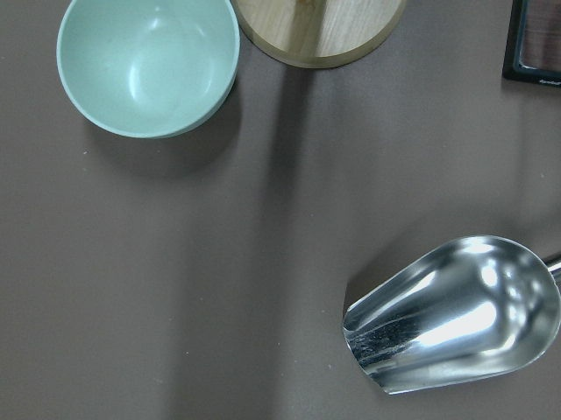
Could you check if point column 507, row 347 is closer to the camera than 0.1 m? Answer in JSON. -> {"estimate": false}
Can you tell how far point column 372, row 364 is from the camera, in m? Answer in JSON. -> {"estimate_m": 0.307}
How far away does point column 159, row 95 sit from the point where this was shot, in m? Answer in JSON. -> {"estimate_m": 0.339}
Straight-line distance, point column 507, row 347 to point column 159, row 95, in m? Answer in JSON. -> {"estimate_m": 0.329}
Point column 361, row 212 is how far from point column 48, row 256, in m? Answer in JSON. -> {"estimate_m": 0.264}
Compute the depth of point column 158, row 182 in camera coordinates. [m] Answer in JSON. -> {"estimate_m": 0.339}
